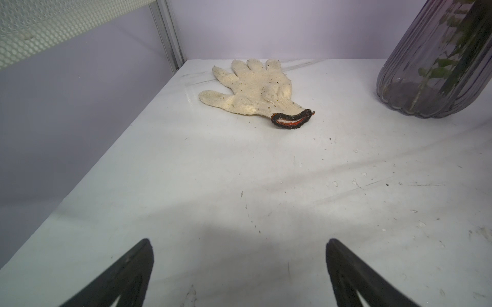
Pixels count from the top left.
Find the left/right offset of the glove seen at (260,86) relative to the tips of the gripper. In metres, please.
0.031 to the right

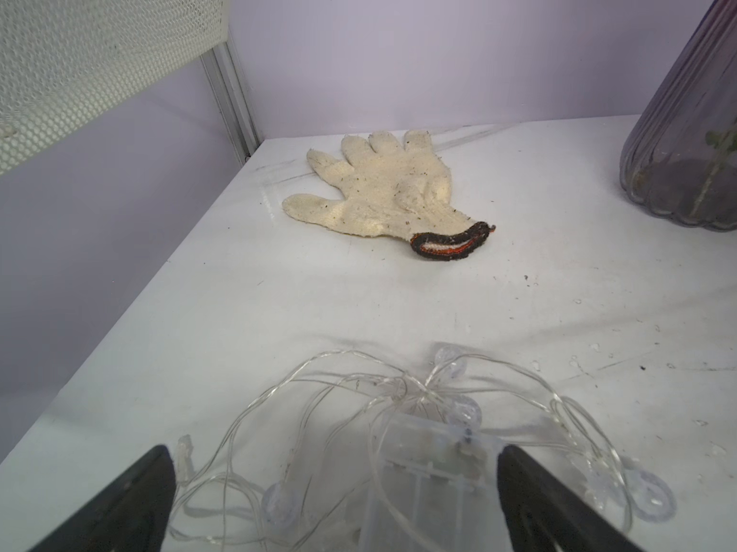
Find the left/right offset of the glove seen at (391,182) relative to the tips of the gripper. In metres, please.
0.047 to the right

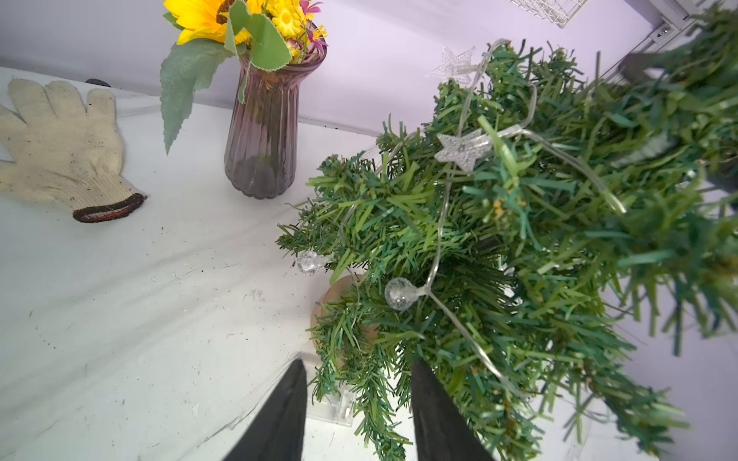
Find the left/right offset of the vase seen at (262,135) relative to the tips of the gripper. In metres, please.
0.120 to the left

